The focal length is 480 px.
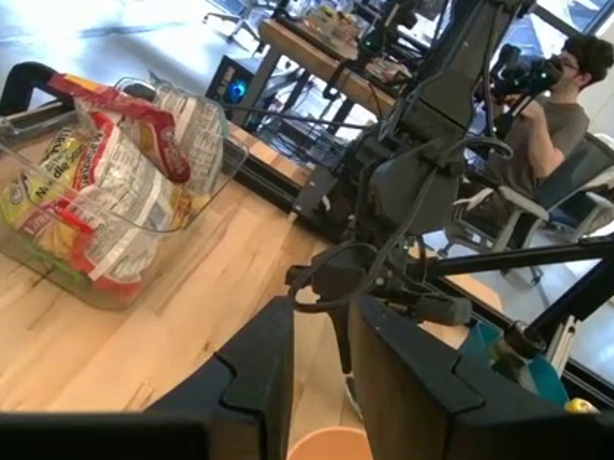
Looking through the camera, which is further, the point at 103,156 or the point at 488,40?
the point at 488,40

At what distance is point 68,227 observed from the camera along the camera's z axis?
36.9cm

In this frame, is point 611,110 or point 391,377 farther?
point 611,110

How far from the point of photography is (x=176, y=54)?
12.141ft

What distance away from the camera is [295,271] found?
500mm

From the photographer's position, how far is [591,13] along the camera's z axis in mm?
3819

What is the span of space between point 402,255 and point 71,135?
0.330 metres

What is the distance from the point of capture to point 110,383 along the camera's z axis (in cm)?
35.9

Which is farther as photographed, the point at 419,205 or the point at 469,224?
the point at 469,224

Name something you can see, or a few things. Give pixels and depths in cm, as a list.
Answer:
- desk [323,60]: 190.8 cm

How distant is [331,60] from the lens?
1966 mm

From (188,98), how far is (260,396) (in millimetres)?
510

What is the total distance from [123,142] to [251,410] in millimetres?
393

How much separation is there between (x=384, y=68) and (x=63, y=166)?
186.0 cm

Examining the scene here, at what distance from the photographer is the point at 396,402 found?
0.075m

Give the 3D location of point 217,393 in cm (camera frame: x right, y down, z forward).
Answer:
(-1.2, 2.1, 6.1)

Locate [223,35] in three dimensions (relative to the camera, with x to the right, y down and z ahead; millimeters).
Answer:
(-844, -1949, 4734)

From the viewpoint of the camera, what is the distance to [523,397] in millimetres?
63
